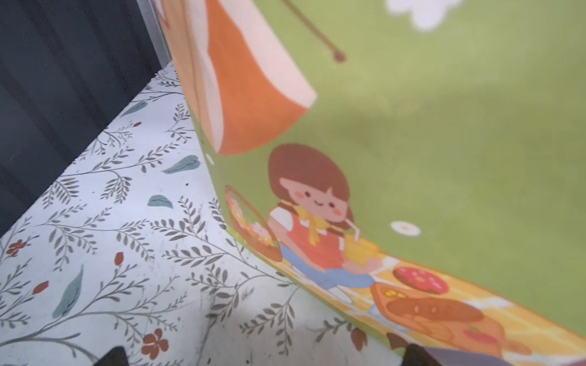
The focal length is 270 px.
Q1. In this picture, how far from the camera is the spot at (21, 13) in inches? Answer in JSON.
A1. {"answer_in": 8.9}

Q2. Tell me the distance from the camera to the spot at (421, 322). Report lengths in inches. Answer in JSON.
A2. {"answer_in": 4.2}

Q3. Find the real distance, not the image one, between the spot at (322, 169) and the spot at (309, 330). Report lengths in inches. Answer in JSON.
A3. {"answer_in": 3.9}

